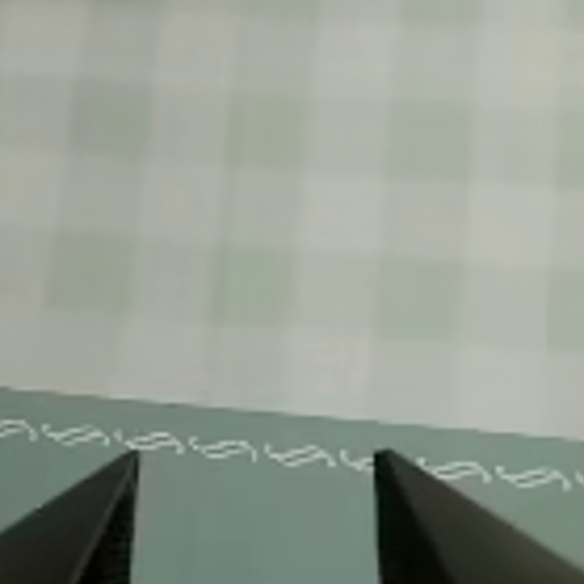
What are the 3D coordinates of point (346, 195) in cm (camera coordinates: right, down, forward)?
(2.6, -4.7, 46.7)

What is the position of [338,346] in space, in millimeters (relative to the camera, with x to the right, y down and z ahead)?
(22, 26, 454)

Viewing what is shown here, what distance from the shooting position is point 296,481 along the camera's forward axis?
0.444 meters

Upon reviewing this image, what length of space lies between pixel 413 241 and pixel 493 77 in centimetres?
9.0

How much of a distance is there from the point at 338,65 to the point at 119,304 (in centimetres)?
15.9

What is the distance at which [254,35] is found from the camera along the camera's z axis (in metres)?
0.480

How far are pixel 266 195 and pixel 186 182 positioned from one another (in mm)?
40

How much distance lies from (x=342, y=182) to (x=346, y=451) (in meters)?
0.129

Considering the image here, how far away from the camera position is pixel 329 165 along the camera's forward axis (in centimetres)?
46.9

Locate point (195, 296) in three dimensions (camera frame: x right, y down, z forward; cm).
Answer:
(-4.6, 0.2, 46.1)

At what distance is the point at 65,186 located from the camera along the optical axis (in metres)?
0.472

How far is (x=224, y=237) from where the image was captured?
1.527 feet

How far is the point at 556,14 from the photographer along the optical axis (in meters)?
0.476

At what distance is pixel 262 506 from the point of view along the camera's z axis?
17.42 inches

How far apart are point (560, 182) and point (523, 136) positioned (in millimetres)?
29

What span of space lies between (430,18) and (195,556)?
0.927 ft

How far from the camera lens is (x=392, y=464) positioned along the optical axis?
0.187 metres

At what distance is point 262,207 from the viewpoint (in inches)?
18.39
